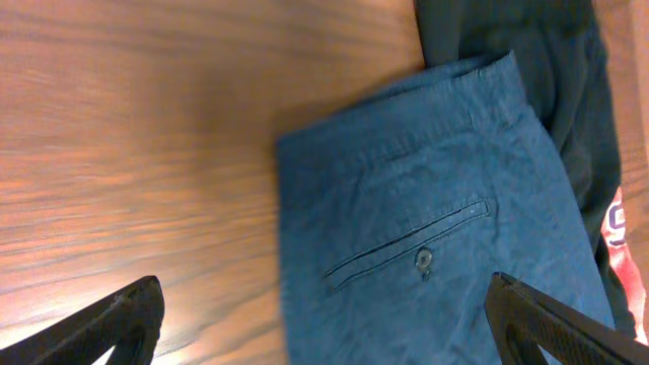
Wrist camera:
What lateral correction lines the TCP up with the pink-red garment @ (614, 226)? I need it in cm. 30.1 centimetres to the right
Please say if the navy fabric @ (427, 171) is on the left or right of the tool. Right
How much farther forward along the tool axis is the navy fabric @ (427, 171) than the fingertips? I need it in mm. Around 149 millimetres
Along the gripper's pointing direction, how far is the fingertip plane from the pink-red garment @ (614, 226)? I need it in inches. Around 8.6 inches
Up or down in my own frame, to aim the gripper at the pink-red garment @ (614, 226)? Down
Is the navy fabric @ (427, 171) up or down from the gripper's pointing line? Down
